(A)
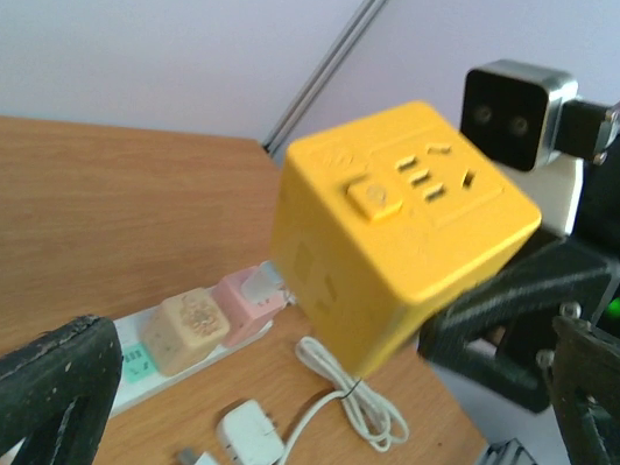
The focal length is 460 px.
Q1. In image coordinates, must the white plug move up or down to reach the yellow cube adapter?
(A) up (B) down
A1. (A)

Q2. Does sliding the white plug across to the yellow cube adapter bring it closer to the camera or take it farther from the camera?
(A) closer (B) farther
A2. (A)

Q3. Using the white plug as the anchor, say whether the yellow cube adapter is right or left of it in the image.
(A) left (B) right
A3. (B)

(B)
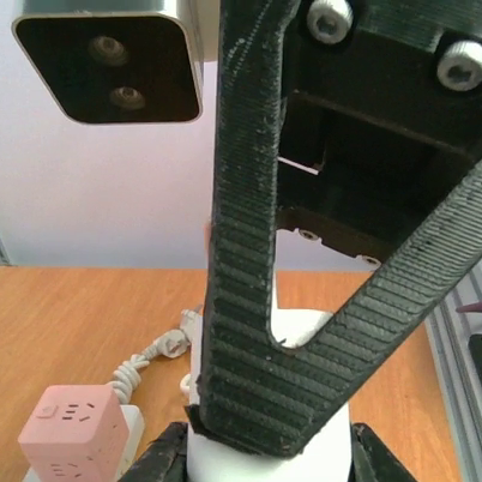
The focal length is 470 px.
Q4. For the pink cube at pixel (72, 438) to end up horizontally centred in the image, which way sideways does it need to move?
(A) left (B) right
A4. (B)

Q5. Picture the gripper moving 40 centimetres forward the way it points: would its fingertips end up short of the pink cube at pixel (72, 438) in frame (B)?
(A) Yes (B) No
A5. (B)

